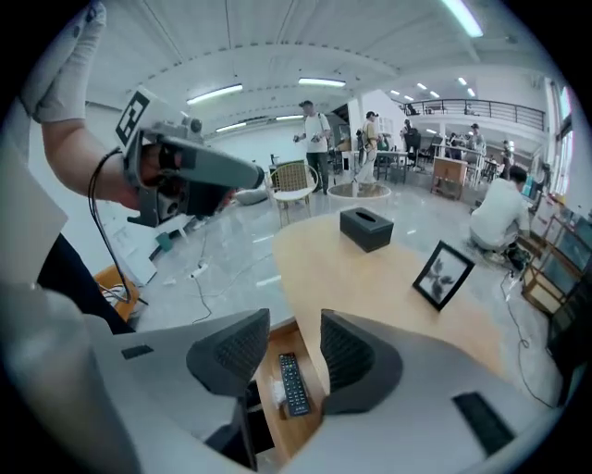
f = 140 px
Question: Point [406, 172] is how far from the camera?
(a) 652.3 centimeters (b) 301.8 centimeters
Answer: b

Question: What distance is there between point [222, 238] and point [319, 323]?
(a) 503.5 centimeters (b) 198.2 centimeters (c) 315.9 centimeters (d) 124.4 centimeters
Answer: b

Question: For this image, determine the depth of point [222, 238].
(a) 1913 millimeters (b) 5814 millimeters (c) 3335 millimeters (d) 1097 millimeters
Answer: a

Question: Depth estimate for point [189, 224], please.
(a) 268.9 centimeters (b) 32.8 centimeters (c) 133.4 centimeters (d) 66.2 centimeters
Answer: a

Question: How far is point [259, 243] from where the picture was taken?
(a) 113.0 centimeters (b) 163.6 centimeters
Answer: b

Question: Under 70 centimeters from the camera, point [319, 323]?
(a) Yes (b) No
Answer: a

